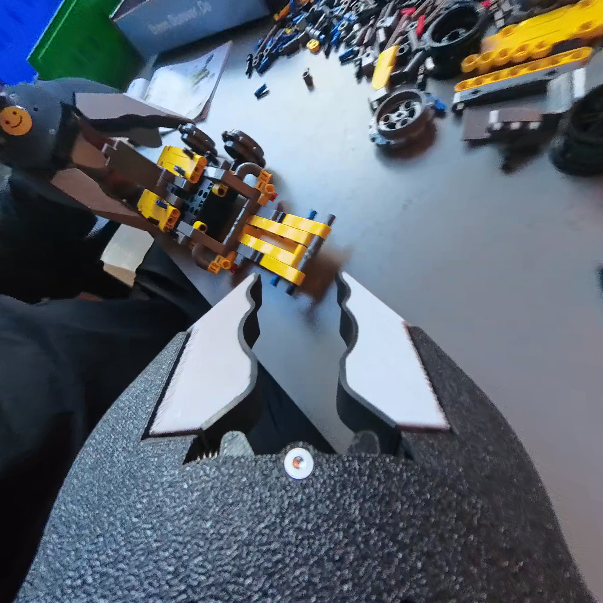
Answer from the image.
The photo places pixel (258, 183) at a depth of 18.9 centimetres.
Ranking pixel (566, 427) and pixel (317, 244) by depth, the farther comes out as pixel (317, 244).
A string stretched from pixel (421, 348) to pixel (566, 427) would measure 6.9 centimetres.
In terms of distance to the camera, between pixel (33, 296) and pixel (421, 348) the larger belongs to pixel (33, 296).
